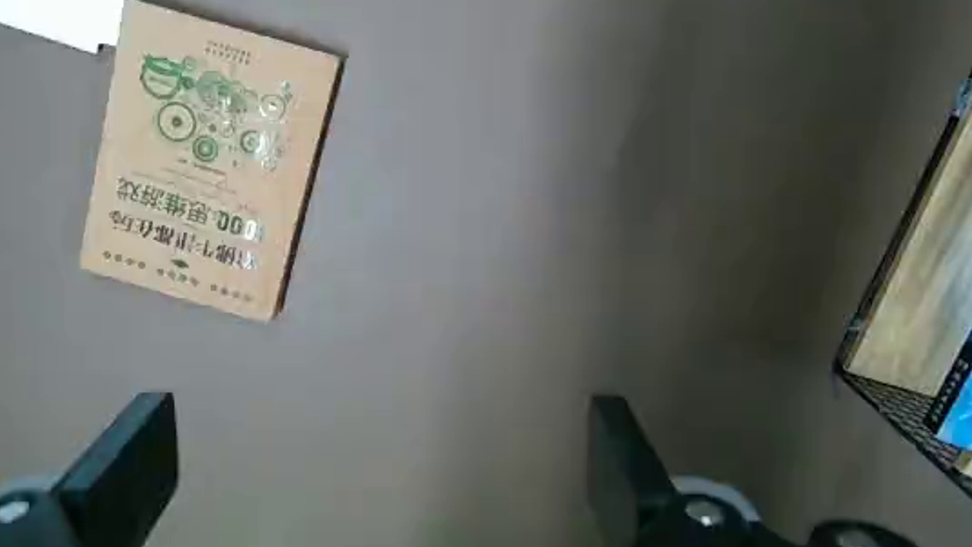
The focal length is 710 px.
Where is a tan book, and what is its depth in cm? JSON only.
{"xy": [217, 108], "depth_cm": 55.3}
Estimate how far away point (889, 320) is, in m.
0.57
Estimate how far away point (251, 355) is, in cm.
61.6
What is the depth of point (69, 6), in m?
0.56
